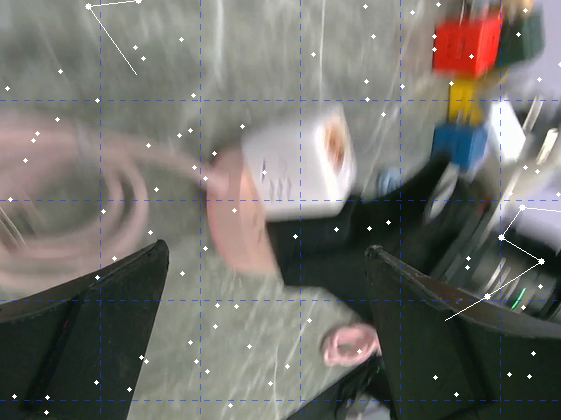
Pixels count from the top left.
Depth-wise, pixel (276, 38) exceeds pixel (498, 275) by 6.6 centimeters.
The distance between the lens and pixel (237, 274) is 32.8 centimeters.
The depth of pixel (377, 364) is 64.3 centimeters.
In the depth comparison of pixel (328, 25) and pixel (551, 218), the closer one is pixel (328, 25).
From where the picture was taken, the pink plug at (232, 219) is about 23.4 centimeters away.
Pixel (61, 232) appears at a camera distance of 21.1 centimeters.
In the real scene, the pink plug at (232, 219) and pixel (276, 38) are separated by 15.2 centimeters, point to point.
